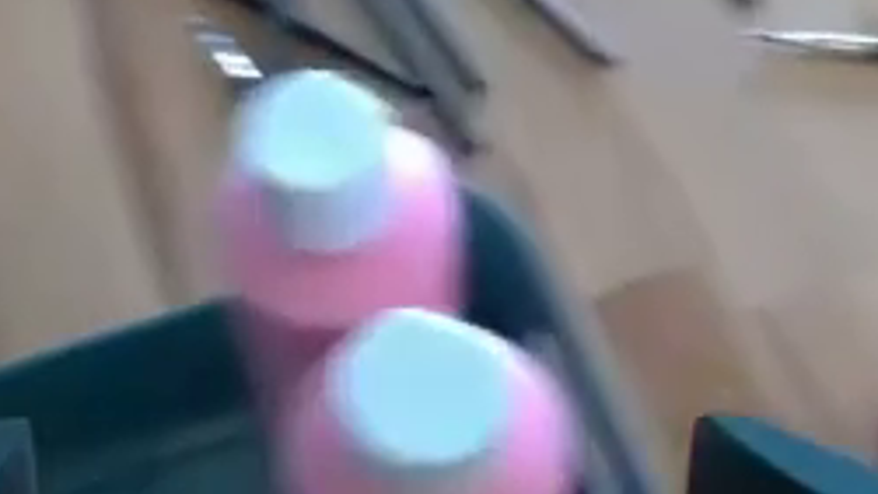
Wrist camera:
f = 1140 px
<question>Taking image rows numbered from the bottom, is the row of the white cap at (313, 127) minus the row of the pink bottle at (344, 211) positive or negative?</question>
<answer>Positive</answer>
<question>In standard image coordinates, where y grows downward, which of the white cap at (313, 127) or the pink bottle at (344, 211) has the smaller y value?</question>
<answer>The white cap</answer>
